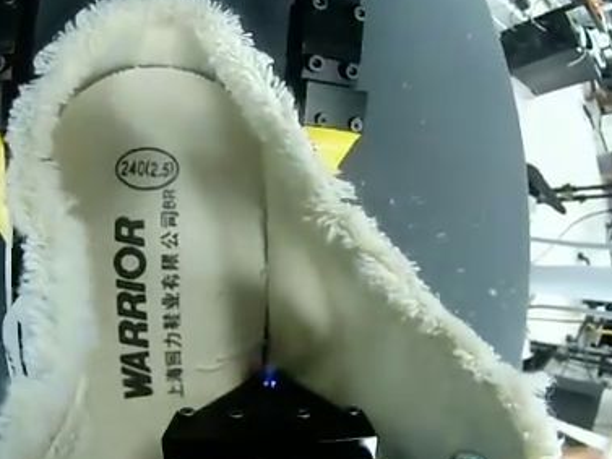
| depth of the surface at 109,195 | 7.8 centimetres. |
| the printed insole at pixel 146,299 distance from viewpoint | 8.1 centimetres. |
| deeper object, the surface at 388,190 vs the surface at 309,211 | The surface at 388,190. |
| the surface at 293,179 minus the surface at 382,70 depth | -6.9 centimetres. |
